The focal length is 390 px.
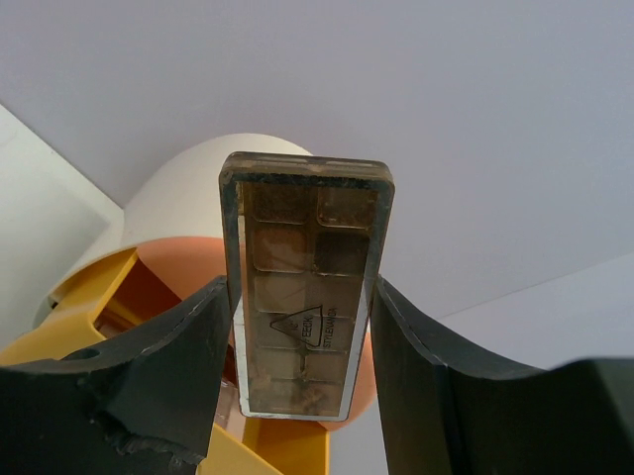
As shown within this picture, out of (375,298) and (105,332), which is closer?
(375,298)

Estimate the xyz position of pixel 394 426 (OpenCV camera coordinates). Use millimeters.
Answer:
(20, 48, 101)

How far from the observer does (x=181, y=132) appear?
395 millimetres

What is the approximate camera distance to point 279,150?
0.328 metres

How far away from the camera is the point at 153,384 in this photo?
76mm

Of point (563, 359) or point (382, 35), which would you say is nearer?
point (382, 35)

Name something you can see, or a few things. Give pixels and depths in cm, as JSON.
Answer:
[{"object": "brown palette", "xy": [305, 223], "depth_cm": 12.0}]

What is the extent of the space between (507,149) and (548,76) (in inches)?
3.01

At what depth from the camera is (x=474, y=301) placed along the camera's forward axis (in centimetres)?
56.3

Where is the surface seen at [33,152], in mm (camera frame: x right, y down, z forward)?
(-281, -90, 379)

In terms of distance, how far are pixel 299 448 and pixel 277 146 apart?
0.828ft

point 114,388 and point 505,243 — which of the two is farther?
point 505,243

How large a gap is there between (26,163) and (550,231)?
1.909 ft

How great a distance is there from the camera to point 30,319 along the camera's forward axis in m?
0.315

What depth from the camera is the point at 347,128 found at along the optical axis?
15.42 inches

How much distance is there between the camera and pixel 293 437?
326 millimetres

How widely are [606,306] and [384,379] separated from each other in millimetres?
500

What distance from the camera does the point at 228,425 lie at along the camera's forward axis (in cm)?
27.0
